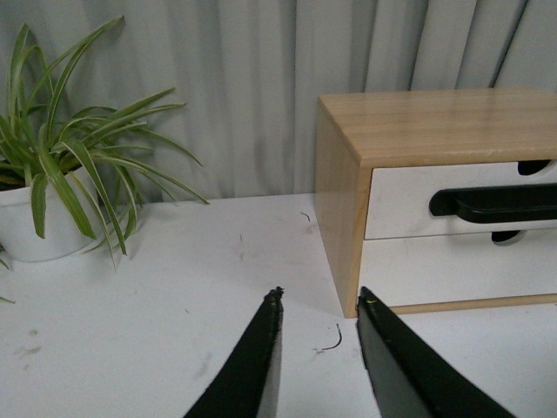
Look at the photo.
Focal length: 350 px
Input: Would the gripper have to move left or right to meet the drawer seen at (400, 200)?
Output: right
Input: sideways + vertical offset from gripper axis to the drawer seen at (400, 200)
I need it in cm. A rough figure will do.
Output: right 11 cm, then down 9 cm
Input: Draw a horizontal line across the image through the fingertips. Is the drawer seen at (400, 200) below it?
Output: no
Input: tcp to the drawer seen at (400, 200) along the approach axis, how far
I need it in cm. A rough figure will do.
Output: about 22 cm
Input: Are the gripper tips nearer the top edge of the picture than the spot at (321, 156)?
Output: no
